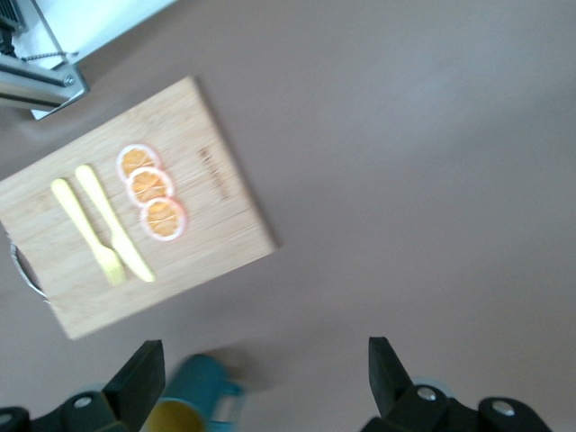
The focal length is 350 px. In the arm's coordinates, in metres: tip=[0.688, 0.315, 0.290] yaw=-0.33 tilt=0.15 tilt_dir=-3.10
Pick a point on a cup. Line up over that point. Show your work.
Cup: at (193, 396)
Spot straight below the gripper: (310, 226)
Error right in the image ≈ -0.131 m
Error up in the image ≈ -0.191 m
Image right, in the arm's axes = (cos(yaw), sin(yaw)) = (cos(-0.33), sin(-0.33)) = (0.946, -0.324)
Image up, in the arm's axes = (-sin(yaw), cos(yaw)) = (0.324, 0.946)
Move = error right × image right + error up × image up = -0.131 × (0.946, -0.324) + (-0.191) × (0.324, 0.946) = (-0.186, -0.138) m
Target = tip + move = (0.688, 0.315) + (-0.186, -0.138) = (0.502, 0.177) m
Distance to move = √((-0.186)² + (-0.138)²) = 0.232 m
Lined up to begin with (within 0.02 m)? 0.232 ≥ 0.02, so no
